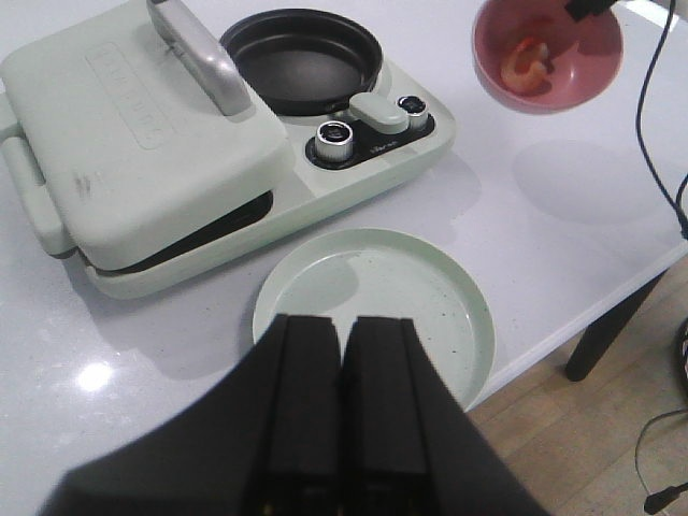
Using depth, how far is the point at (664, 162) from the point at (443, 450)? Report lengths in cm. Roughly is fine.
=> 60 centimeters
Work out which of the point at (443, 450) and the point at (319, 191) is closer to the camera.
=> the point at (443, 450)
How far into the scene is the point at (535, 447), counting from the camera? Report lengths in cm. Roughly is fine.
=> 112 centimeters
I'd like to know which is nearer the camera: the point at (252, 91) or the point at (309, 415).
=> the point at (309, 415)
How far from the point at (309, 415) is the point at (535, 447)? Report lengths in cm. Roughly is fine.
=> 120 centimeters
